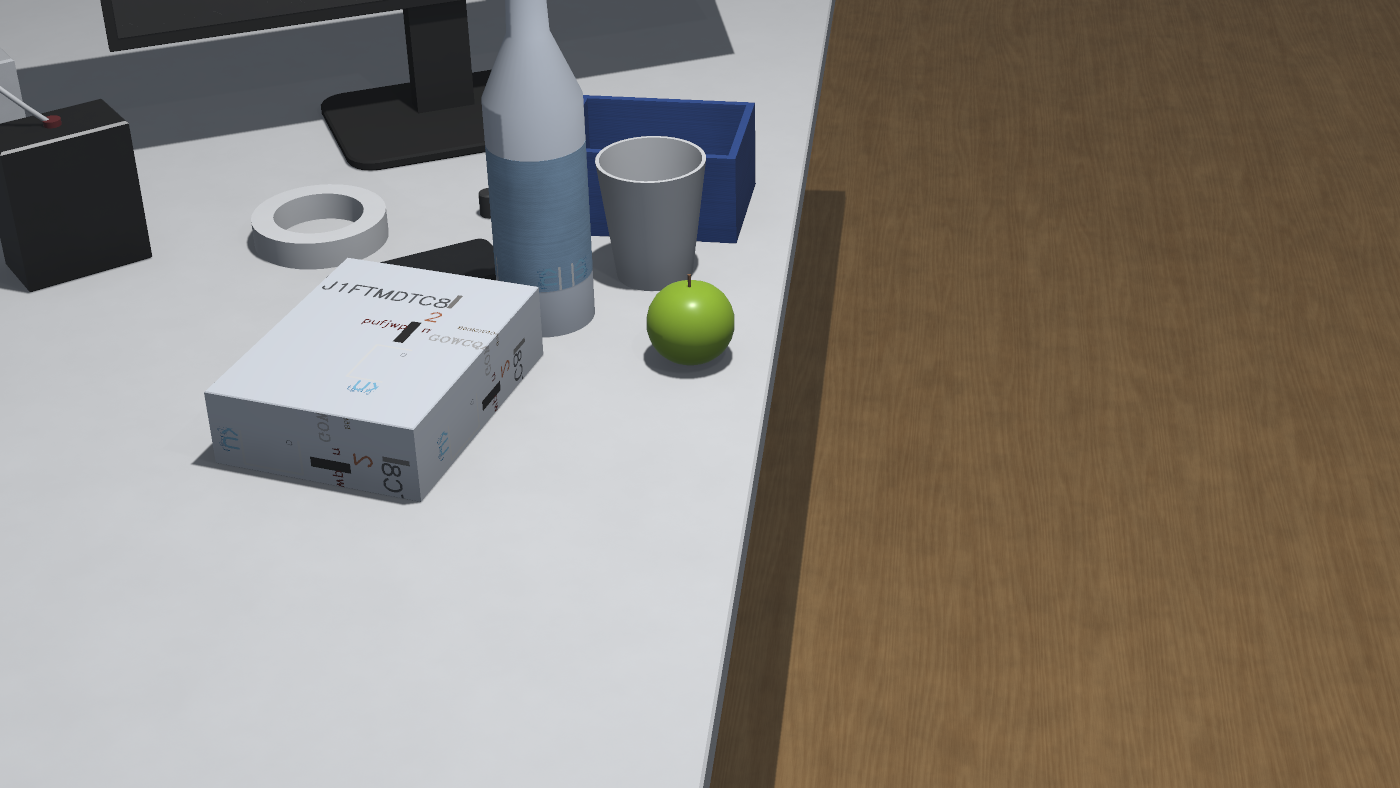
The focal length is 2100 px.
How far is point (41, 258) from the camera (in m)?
1.708
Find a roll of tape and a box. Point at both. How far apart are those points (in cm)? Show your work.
Roll of tape: at (323, 244), depth ≈ 173.1 cm
Box: at (376, 378), depth ≈ 146.9 cm
Offset across the image ≈ 14.0 cm
Depth offset = 173.1 − 146.9 = 26.2 cm
Straight-line distance = √(offset across the image² + depth offset²) = √(14.0² + 26.2²) = 29.7 cm
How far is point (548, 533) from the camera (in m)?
1.407
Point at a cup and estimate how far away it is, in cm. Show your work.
Location: (652, 209)
Opposite edges: (650, 136), (650, 290)
Apparent span = 290 − 136 = 154 px
Real span ≈ 12.7 cm
Distance from the camera = focal length × real span ÷ apparent span = 2100 × 12.7 ÷ 154 = 173.2 cm
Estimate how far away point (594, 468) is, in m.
1.473
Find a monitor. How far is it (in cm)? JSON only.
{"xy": [358, 117], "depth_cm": 198.3}
